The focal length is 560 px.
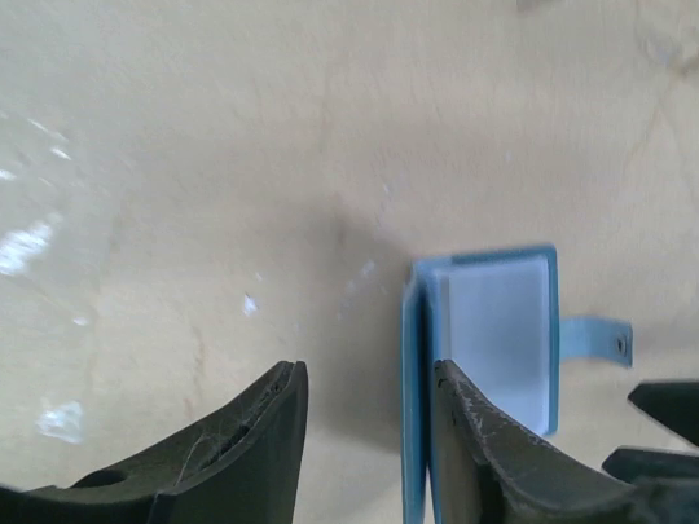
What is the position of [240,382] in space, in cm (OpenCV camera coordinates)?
(-4.7, 5.2, 24.4)

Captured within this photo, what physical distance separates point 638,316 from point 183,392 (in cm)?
24.2

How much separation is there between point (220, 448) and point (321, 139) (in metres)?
0.17

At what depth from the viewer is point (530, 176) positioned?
26.9cm

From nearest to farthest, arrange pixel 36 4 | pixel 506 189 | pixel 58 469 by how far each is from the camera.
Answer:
1. pixel 36 4
2. pixel 58 469
3. pixel 506 189

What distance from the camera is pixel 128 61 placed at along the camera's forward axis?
0.22m

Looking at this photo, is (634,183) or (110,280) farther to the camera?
(634,183)

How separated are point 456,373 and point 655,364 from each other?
239 millimetres

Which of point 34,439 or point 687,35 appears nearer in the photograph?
point 34,439

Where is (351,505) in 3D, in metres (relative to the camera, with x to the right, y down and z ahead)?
(0.001, 0.118, 0.267)

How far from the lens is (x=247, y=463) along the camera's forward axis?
8.7 cm

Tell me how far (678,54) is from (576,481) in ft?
0.97

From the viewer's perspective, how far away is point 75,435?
9.03 inches

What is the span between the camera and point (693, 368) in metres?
0.32

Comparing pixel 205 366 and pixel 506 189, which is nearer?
pixel 205 366

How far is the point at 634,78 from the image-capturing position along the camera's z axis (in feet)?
0.91

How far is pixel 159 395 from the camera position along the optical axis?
23.6 centimetres

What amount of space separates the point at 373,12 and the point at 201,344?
0.16 m

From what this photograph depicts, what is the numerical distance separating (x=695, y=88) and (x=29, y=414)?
35.5cm

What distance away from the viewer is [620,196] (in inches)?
11.23

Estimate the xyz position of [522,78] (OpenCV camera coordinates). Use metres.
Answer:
(0.083, -0.087, 0.261)

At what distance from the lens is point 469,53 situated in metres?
0.25

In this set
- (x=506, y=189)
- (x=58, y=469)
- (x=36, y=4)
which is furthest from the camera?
(x=506, y=189)
